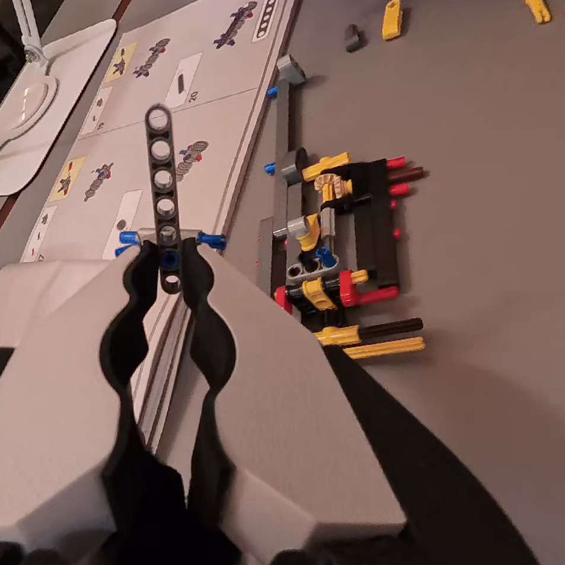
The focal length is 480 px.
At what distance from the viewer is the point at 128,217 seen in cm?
31.2

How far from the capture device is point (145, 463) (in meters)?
0.216

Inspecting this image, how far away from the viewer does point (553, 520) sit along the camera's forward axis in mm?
163

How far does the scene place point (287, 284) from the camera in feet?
0.767

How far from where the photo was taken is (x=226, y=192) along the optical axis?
0.285 m

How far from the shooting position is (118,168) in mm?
348

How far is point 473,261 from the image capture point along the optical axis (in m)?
0.213

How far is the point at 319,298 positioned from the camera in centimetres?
20.8
